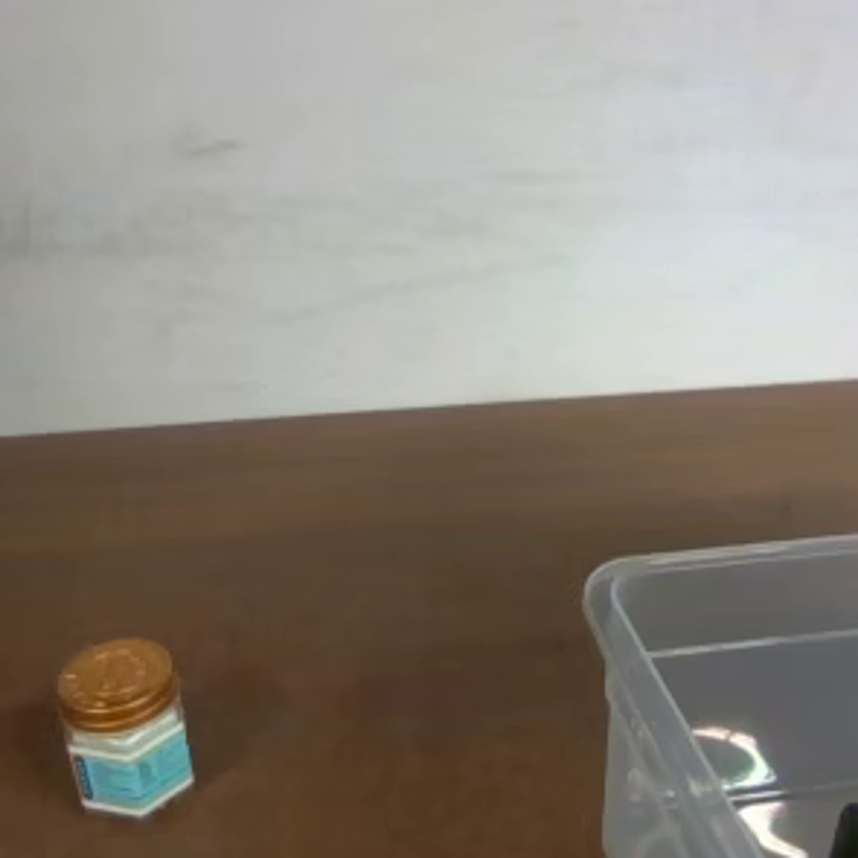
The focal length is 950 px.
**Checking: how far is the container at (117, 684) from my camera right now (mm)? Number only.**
308

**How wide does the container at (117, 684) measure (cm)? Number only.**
3.7

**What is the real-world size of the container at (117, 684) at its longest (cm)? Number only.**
6.0

